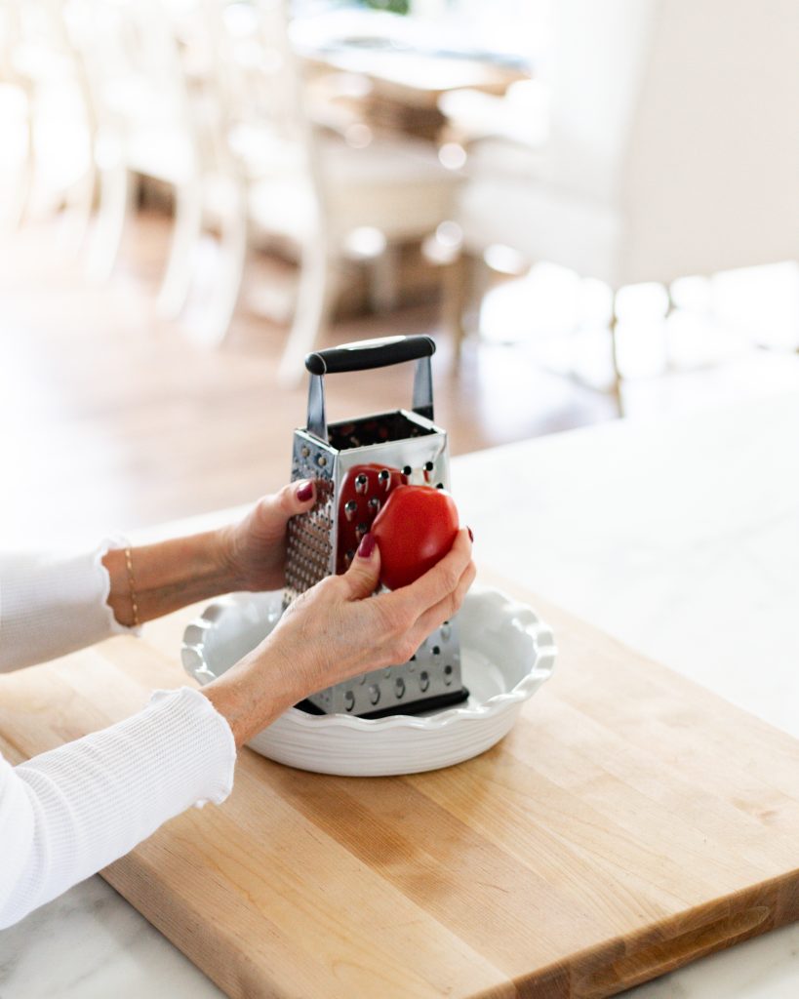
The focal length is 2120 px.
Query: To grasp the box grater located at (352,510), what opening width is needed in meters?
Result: 0.11 m
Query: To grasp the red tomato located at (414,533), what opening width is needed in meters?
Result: 0.07 m
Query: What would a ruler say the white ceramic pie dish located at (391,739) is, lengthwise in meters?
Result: 0.23 m
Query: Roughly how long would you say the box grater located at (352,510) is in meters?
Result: 0.25 m
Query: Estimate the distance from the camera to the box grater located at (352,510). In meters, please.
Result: 1.38 m
